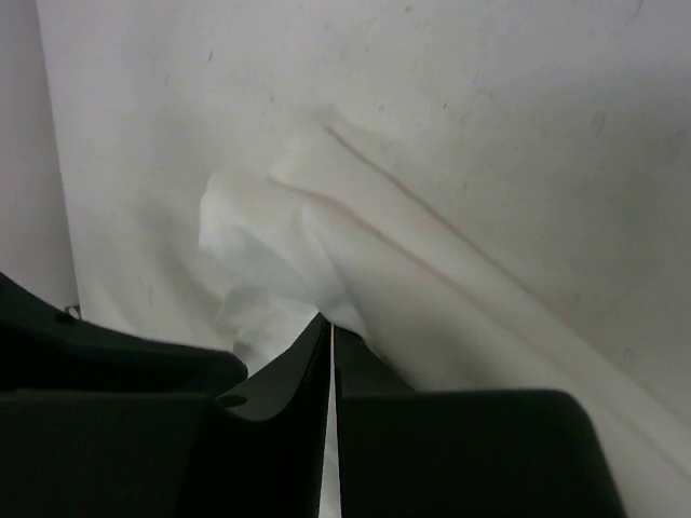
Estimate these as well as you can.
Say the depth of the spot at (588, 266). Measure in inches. 3.7 inches.
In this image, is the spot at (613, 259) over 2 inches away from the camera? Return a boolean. True
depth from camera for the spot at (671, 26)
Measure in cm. 7.6 centimetres.
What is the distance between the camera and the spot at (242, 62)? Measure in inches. 7.1 inches.
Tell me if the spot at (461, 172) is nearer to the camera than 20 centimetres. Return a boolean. True
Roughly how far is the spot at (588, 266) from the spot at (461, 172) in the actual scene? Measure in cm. 3.9 centimetres.
